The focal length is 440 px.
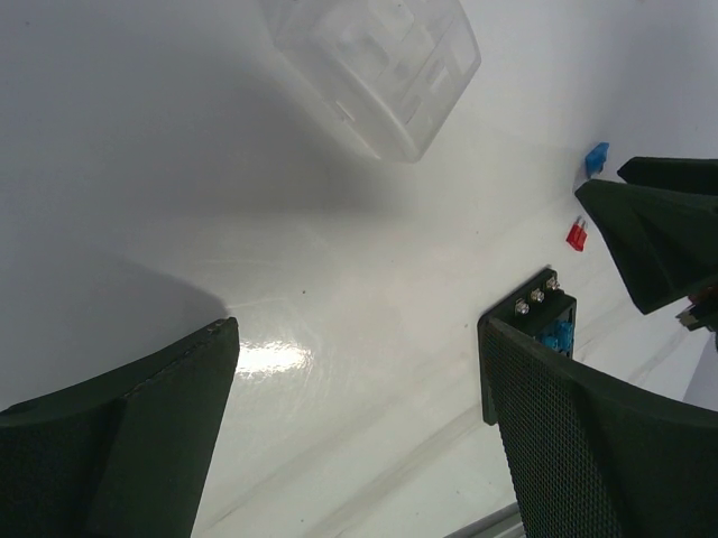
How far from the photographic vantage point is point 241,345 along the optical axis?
15.8cm

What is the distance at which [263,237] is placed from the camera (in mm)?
150

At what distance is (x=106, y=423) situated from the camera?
7.7 cm

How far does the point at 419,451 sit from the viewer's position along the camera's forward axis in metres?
0.249

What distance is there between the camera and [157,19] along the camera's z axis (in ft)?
0.372

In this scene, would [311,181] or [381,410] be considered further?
[381,410]

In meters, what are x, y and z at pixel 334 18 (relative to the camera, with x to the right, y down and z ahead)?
(-0.008, -0.081, 0.140)

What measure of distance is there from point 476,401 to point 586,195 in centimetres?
13.9

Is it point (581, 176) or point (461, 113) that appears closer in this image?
point (461, 113)

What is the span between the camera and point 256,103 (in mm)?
135

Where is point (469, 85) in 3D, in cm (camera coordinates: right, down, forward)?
(4.7, -7.9, 18.6)

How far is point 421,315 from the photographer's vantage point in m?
0.213

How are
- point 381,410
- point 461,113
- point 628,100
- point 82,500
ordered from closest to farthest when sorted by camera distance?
point 82,500, point 461,113, point 381,410, point 628,100

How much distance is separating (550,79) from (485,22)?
5.8 cm

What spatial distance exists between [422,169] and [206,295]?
0.100 meters

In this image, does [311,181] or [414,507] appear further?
[414,507]

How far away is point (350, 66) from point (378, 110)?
0.063 ft

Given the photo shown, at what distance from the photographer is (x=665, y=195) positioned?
215 millimetres

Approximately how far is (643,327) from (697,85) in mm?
219

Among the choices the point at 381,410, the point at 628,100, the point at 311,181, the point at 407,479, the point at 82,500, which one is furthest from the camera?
the point at 628,100

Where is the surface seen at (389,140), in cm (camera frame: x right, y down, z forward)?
(1.2, -5.0, 17.0)

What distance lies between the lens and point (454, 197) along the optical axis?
0.202 m

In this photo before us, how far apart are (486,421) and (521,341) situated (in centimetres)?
18.4
